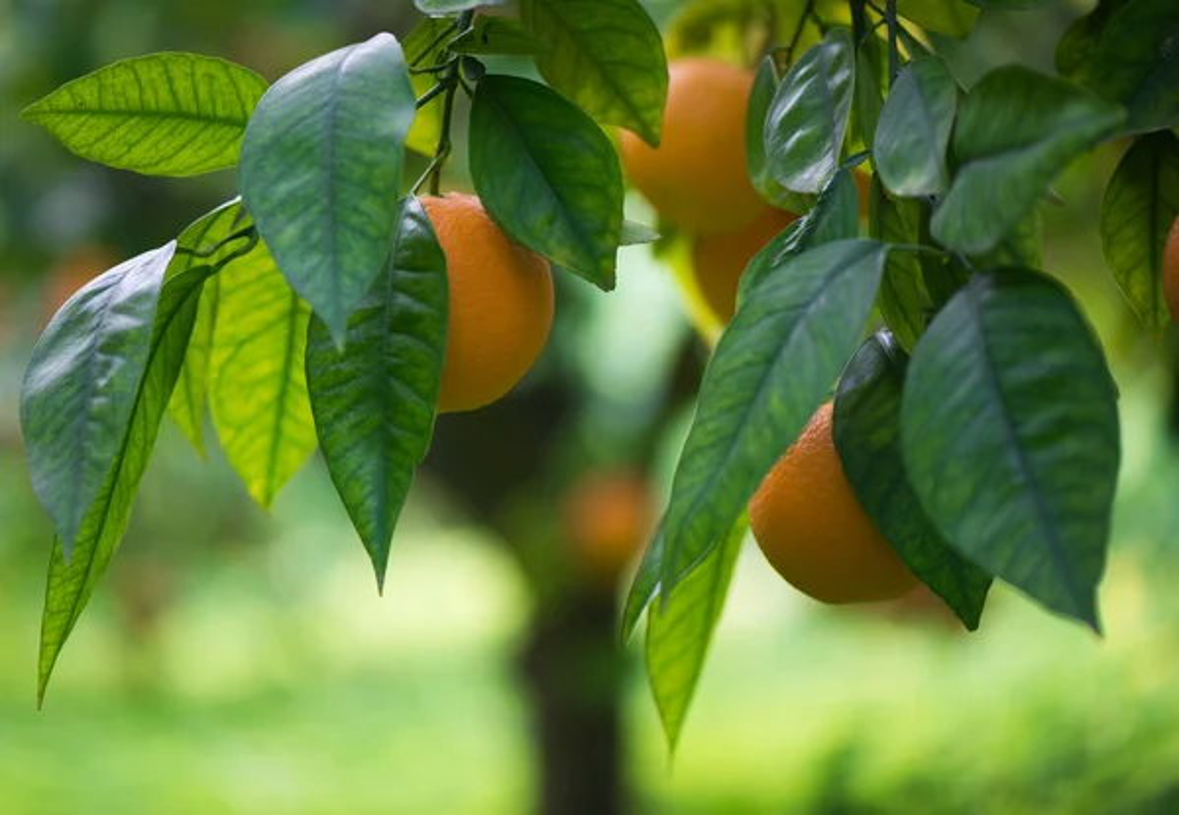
### Tell me whether the sunlit leaf at (1016, 436) is closer to the camera than the unripe orange at (488, 305). (Y/N)
Y.

### What's the z-distance of the green foliage at (382, 381) from the camera, in inches?
I'd say 28.7 inches.

### In this picture, how far from the camera is the green leaf at (120, 466), in inches?
Its depth is about 28.7 inches.

### In this picture, how far from the camera is point (350, 478), in inches?
Its depth is about 28.2 inches.

### Could you tell me how far apart the green foliage at (382, 381) and the green leaf at (120, 466) really are, in inches?
It comes to 3.4 inches.

